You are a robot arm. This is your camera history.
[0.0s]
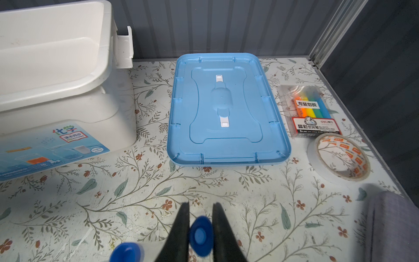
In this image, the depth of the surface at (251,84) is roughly 397 mm.
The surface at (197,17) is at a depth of 414 mm.
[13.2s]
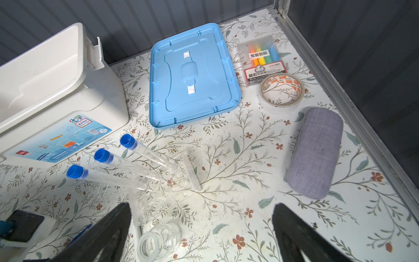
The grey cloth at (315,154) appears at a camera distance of 240 mm.
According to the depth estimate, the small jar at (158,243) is 212 mm from the camera.
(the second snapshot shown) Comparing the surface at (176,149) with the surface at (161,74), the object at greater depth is the surface at (161,74).
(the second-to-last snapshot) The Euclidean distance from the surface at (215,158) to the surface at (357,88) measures 432 mm.
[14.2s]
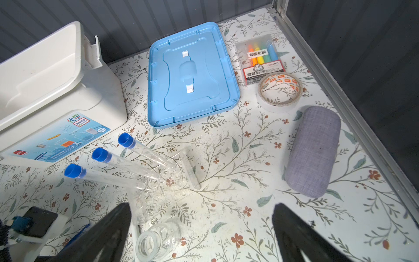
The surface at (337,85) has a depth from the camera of 365 mm.
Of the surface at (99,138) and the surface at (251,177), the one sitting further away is the surface at (99,138).
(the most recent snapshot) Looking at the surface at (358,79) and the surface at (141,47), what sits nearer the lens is the surface at (358,79).
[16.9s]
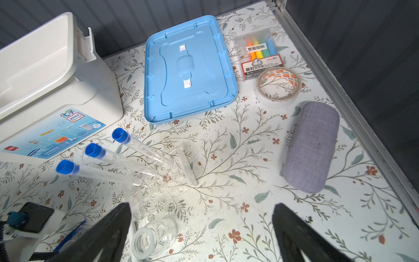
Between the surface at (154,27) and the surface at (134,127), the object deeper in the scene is the surface at (154,27).
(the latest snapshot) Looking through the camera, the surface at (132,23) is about 507 mm away.
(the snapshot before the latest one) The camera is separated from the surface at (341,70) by 349 mm.
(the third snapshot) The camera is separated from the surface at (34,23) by 459 mm.
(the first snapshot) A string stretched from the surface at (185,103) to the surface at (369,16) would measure 491 mm.
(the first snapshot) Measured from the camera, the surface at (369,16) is 356 mm away.
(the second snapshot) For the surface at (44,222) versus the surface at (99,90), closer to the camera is the surface at (44,222).
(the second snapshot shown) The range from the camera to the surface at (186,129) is 366 mm.
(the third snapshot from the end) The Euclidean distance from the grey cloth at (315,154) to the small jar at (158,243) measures 275 mm.
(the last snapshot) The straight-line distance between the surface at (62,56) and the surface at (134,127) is 271 mm.
